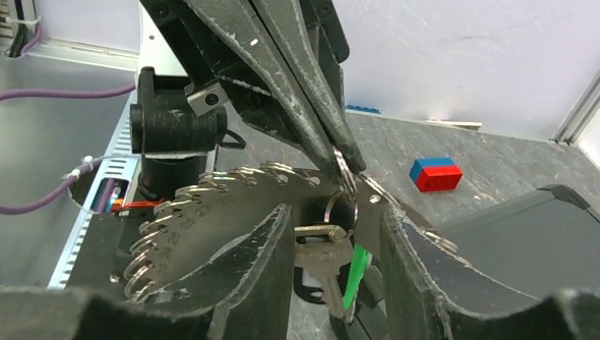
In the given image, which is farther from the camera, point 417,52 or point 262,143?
point 417,52

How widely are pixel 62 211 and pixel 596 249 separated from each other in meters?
0.558

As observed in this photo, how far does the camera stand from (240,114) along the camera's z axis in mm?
201

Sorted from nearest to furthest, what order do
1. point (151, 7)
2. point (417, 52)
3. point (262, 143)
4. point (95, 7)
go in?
point (151, 7)
point (262, 143)
point (95, 7)
point (417, 52)

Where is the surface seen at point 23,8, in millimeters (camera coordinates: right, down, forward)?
(-395, -233, 664)

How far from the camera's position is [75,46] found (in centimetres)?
71.1

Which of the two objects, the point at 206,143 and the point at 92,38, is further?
the point at 92,38

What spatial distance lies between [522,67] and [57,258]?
796mm

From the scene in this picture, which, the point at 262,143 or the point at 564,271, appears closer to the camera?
the point at 564,271

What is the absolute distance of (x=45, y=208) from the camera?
472 millimetres

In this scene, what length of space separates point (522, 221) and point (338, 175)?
0.368 m

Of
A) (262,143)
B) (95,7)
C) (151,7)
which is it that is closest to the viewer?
(151,7)

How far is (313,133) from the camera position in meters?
0.148

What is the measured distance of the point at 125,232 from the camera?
18.12 inches

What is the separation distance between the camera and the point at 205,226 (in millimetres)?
172

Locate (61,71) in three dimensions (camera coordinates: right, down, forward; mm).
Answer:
(-339, -141, 659)

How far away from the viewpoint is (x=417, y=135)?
73.5 centimetres

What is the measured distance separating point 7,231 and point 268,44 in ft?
1.334

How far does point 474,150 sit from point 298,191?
65.1cm

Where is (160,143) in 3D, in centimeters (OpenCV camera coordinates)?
(-12.7, -2.5, 41.8)

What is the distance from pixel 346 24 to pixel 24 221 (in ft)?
1.742

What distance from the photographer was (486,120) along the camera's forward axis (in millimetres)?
876

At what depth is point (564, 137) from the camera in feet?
2.933
